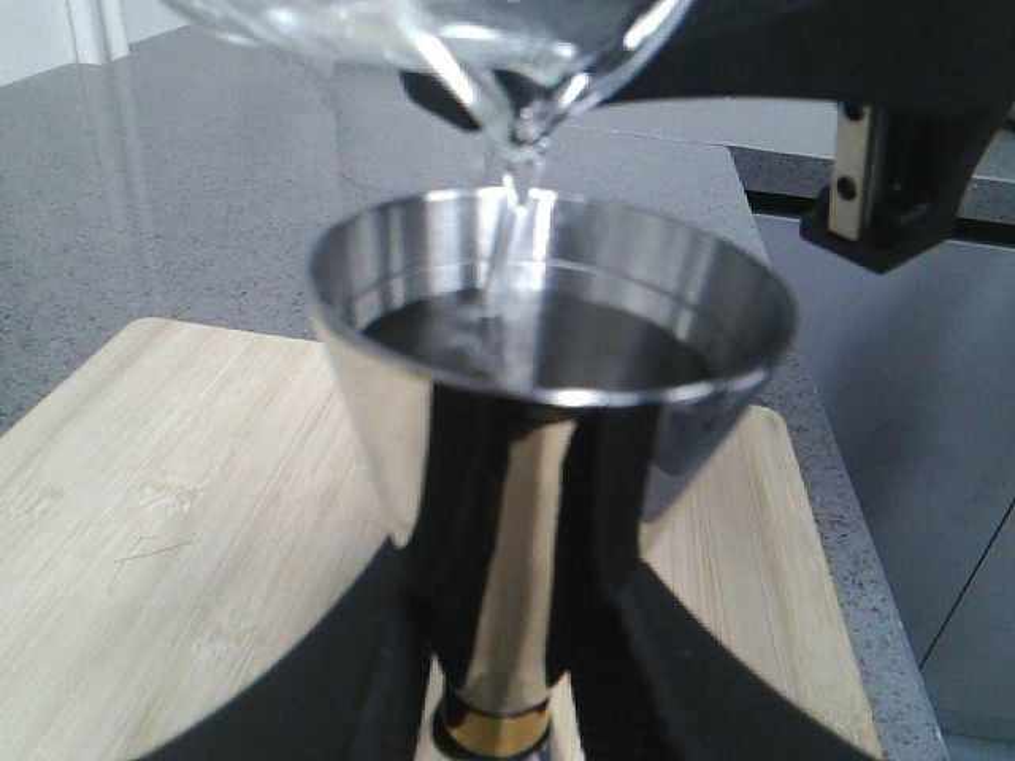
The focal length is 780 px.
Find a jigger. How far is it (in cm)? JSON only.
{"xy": [519, 479], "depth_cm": 6.6}
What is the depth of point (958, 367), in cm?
81.2
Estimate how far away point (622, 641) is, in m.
0.084
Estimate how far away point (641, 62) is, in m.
0.089
